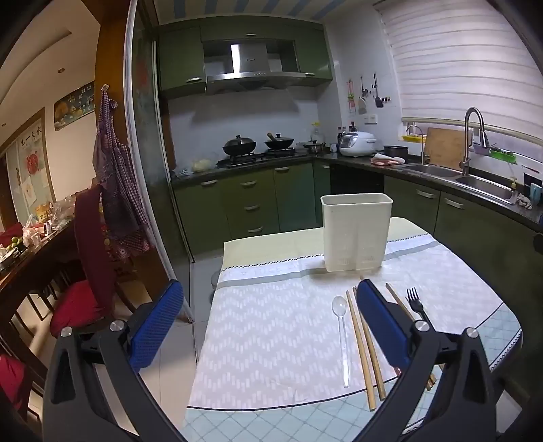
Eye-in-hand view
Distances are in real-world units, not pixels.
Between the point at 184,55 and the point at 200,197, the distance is 134 cm.
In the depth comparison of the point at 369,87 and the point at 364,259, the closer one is the point at 364,259.
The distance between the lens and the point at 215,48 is 149 cm.
